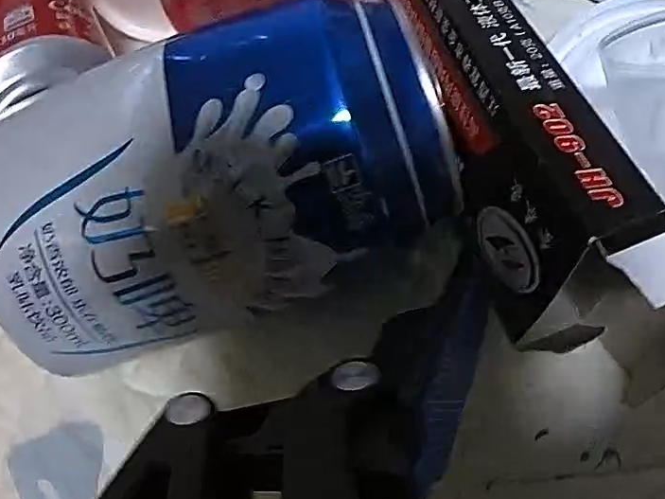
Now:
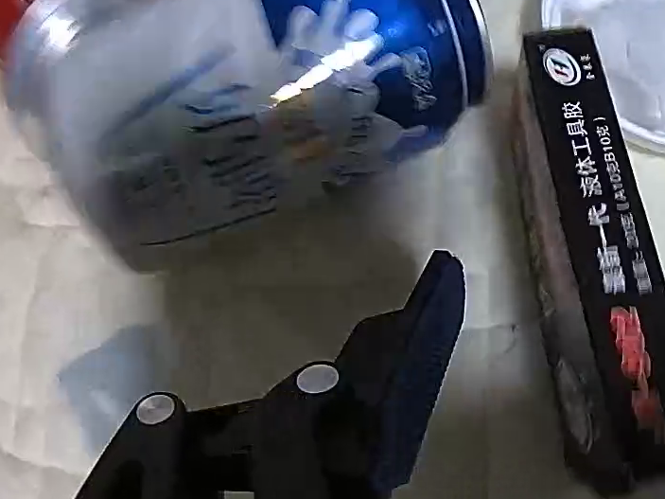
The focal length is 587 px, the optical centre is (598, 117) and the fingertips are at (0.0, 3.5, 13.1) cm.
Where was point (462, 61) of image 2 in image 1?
[412, 168]
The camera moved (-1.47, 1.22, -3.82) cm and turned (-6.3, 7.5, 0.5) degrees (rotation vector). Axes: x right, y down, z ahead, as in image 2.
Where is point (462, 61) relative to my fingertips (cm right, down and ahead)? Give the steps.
Same point in image 1: (412, 168)
Lens distortion: small
Without the rotation = (412, 168) rotated by (6.3, -7.5, -0.5) degrees = (324, 106)
Disparity in x = 324 - 462 = -138 px
Pixels from centre = 324 - 598 = -274 px
Depth = (focal length * move right - pixels from centre * move ahead) / disparity = (587 * (-1.47) - (-274) * (-3.82)) / (-138) = (-862.89 - 1046.68) / (-138) = -1909.57 / (-138) = 13.8 cm
Right of the camera = (x - centre x) * depth / focal length = (462 - 598) * 13.8 / 587 = -3.2 cm
Down from the camera = (y - centre y) * depth / focal length = (61 - 117) * 13.8 / 587 = -1.3 cm
From the fingertips = (right, down, depth) - fingertips = (-3.2, -1.3, 13.8) - (0.0, 3.5, 13.1) = (-3.2, -4.8, 0.7) cm
Between the fingers? no
